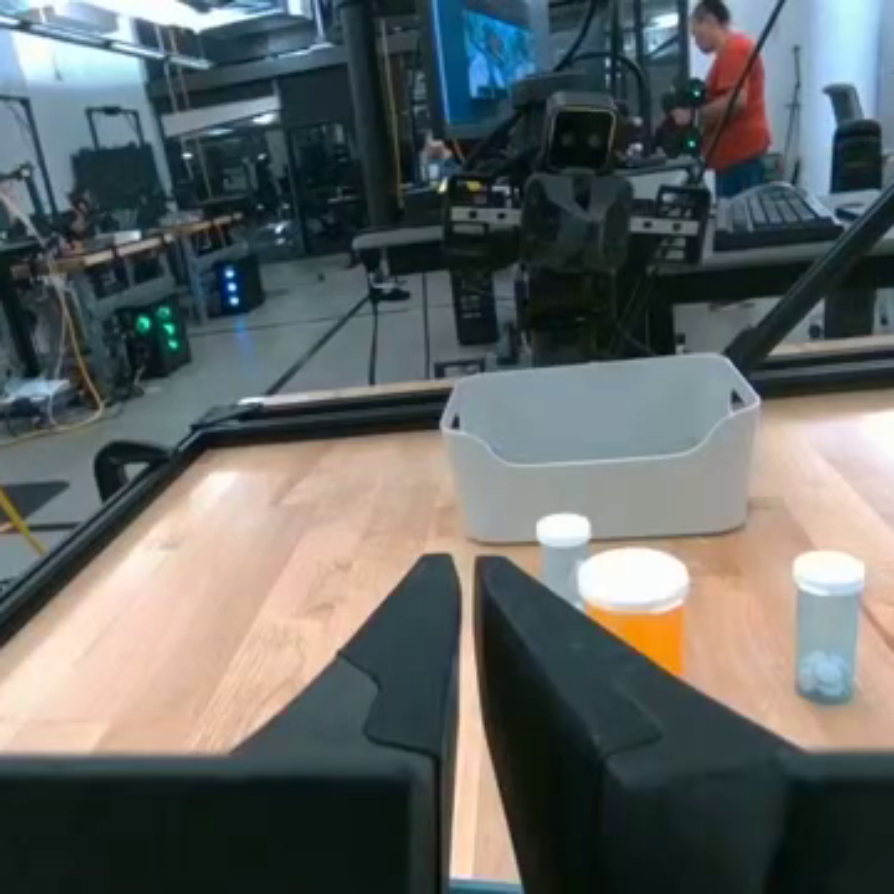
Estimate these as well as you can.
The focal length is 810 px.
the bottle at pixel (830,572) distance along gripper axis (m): 0.193
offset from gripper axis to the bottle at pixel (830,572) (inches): 6.6 right, then 4.0 down
